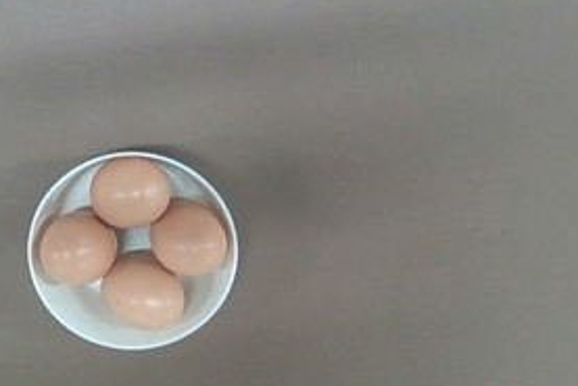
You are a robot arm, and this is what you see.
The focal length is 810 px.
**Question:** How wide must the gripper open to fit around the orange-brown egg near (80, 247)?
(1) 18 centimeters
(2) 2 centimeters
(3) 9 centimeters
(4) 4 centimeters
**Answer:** (4)

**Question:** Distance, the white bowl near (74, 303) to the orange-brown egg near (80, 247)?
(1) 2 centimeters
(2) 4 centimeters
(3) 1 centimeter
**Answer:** (2)

